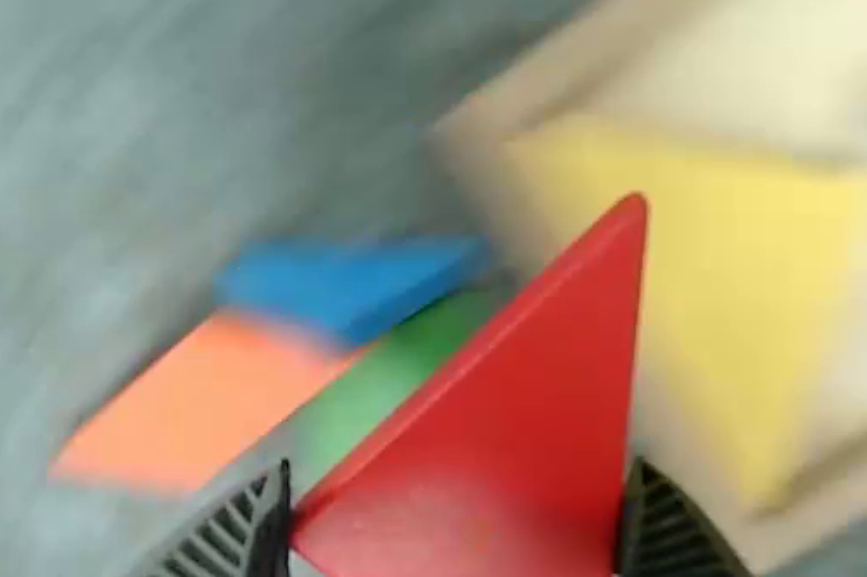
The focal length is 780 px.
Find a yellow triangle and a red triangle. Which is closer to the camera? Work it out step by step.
Yellow triangle: pixel (757, 234), depth: about 15.3 cm
Red triangle: pixel (465, 522), depth: about 11.4 cm
Compare the depths: 11.4 < 15.3
Closer: red triangle
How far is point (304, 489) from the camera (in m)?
0.182
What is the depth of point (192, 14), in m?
0.151
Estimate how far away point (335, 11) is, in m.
0.150
